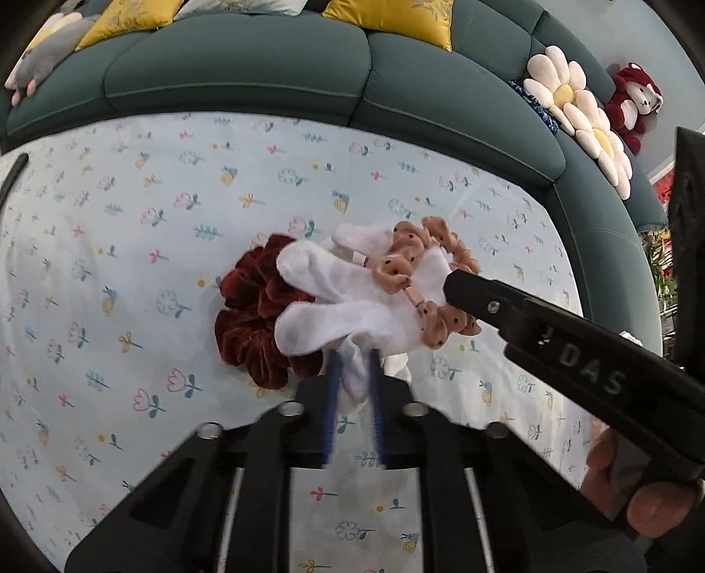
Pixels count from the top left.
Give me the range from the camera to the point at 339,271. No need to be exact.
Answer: 5 in
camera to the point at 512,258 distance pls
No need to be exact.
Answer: 10 in
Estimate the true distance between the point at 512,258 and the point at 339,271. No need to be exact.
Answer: 9 in
